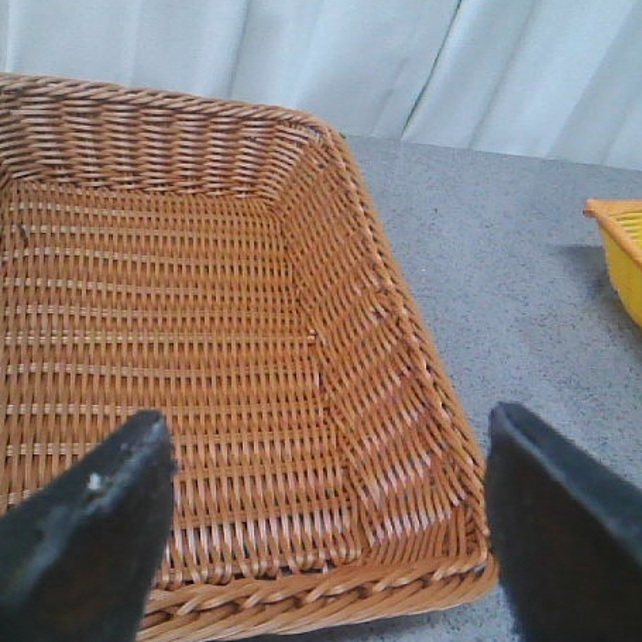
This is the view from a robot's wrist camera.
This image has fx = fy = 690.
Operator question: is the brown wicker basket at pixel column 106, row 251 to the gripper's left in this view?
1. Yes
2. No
1
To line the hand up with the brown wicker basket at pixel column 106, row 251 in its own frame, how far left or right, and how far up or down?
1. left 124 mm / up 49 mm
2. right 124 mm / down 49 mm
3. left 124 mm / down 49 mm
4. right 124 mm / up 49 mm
3
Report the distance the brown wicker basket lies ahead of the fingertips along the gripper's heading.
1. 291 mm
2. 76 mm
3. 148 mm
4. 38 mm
1
